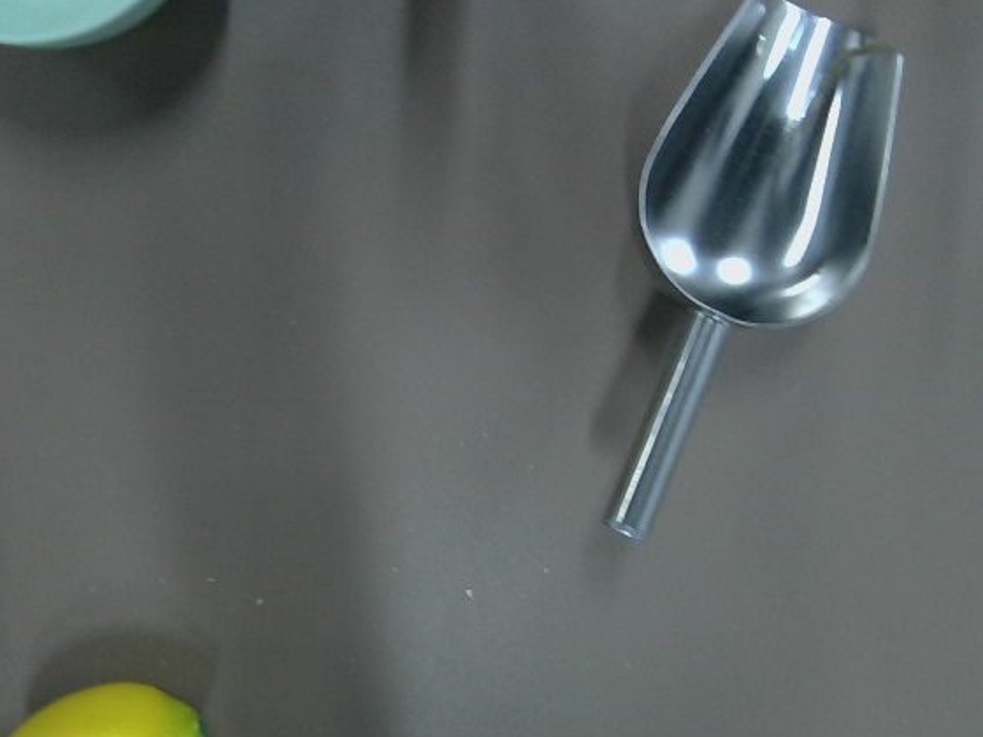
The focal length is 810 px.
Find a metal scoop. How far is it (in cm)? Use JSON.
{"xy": [766, 169], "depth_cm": 34.7}
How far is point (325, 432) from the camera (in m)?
0.375
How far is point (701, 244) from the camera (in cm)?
34.2
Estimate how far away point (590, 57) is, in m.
0.360
